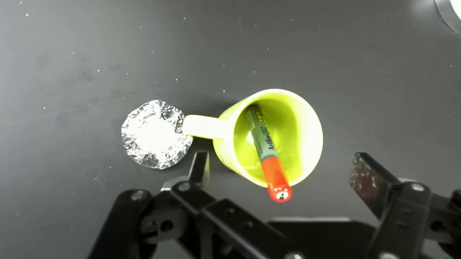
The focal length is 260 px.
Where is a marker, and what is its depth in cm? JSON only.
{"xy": [279, 188], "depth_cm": 20.0}
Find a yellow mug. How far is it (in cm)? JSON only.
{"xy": [290, 116], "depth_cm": 25.9}
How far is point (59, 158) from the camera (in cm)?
27.3
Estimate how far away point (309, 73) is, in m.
0.342
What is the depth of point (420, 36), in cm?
38.5
